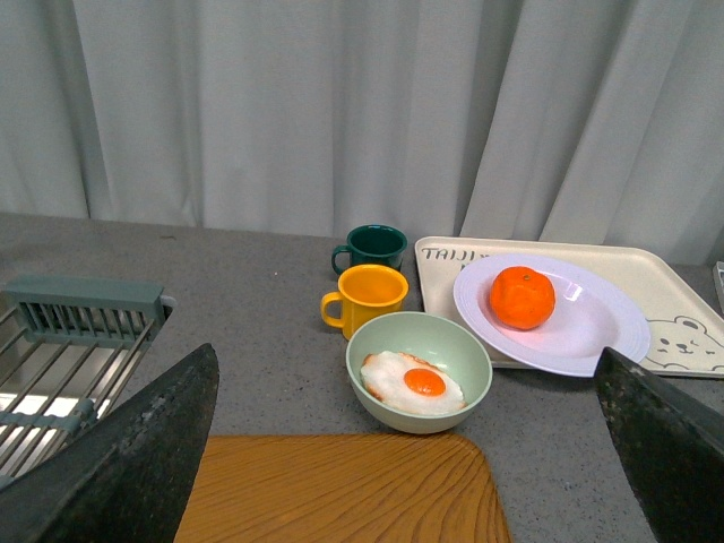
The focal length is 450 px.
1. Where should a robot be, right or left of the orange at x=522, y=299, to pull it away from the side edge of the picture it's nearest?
Left.
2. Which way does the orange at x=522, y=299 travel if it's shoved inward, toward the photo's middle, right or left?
Left.
